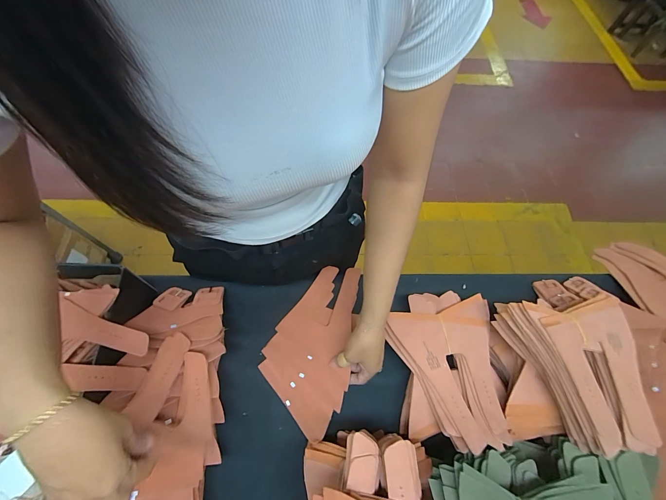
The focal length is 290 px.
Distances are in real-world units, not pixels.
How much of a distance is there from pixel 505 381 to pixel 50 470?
55.6cm

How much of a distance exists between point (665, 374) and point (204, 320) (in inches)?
28.65

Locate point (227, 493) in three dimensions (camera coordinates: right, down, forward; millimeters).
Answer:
(-150, 345, 415)

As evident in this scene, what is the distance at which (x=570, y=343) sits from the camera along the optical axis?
1.305 ft

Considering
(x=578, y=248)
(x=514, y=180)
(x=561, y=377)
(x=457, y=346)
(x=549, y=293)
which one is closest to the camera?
(x=561, y=377)

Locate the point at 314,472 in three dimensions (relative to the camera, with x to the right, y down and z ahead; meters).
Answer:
(-0.024, 0.289, 0.380)

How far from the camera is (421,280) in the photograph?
1.874ft

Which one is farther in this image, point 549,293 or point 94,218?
point 94,218

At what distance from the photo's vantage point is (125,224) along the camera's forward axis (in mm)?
1366

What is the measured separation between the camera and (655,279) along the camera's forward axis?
22.21 inches

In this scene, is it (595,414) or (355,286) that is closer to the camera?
(595,414)

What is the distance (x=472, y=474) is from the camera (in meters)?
0.31

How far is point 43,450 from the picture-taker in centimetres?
23.2

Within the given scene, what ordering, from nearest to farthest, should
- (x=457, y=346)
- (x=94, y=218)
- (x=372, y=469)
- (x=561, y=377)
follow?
(x=372, y=469), (x=561, y=377), (x=457, y=346), (x=94, y=218)

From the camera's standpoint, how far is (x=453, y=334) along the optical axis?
1.549 ft

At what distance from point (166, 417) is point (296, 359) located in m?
0.20

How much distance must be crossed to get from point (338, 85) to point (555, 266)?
1594 mm

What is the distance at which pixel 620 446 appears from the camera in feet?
1.16

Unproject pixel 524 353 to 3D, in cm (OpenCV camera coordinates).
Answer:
(28.1, 15.2, 43.0)

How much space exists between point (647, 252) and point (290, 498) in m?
0.80

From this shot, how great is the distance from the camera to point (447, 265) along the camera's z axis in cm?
140.9

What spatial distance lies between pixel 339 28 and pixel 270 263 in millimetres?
307

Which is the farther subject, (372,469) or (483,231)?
(483,231)
